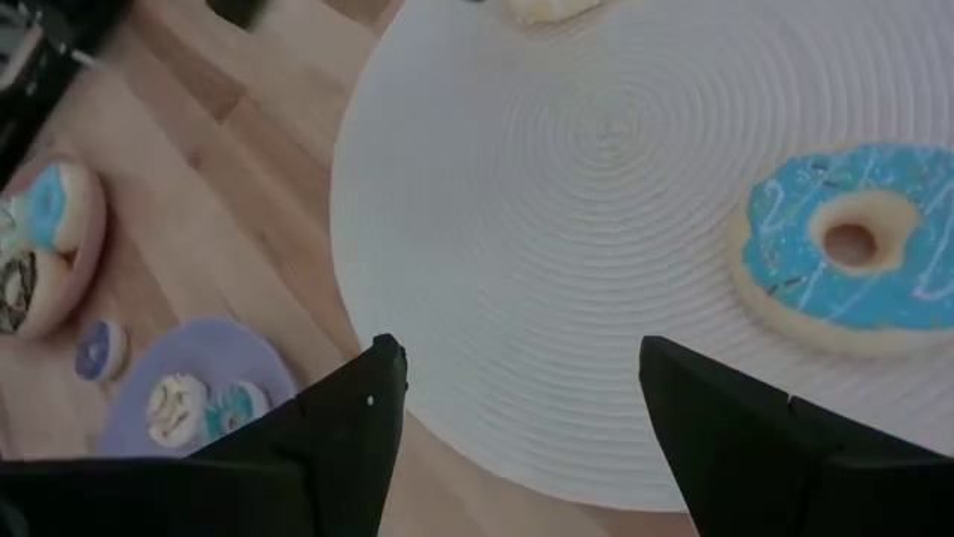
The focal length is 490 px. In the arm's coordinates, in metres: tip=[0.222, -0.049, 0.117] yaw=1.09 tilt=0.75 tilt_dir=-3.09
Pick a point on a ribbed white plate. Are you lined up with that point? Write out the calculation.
Ribbed white plate: pixel (598, 224)
Spot straight below the gripper: (623, 377)
Gap right in the picture ≈ -0.006 m
Gap up in the picture ≈ 0.075 m
Picture right, in the arm's axes = (cos(yaw), sin(yaw)) = (cos(1.09), sin(1.09)) = (0.462, 0.887)
Picture up, in the arm's axes = (-sin(yaw), cos(yaw)) = (-0.887, 0.462)
Move = gap right · picture right + gap up · picture up = -0.006 · (0.462, 0.887) + 0.075 · (-0.887, 0.462) = (-0.069, 0.029) m
Target = tip + move = (0.222, -0.049) + (-0.069, 0.029) = (0.153, -0.020) m
Length of the move = √((-0.069)² + 0.029²) = 0.075 m
Lined up (within 0.02 m)? 0.075 ≥ 0.02, so no
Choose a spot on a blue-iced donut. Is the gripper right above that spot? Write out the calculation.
Blue-iced donut: pixel (844, 245)
Spot straight below the gripper: (623, 377)
Gap right in the picture ≈ 0.091 m
Gap up in the picture ≈ 0.049 m
Picture right, in the arm's axes = (cos(yaw), sin(yaw)) = (cos(1.09), sin(1.09)) = (0.462, 0.887)
Picture up, in the arm's axes = (-sin(yaw), cos(yaw)) = (-0.887, 0.462)
Move = gap right · picture right + gap up · picture up = 0.091 · (0.462, 0.887) + 0.049 · (-0.887, 0.462) = (-0.001, 0.103) m
Target = tip + move = (0.222, -0.049) + (-0.001, 0.103) = (0.221, 0.054) m
Length of the move = √((-0.001)² + 0.103²) = 0.103 m
Lined up (within 0.02 m)? 0.103 ≥ 0.02, so no
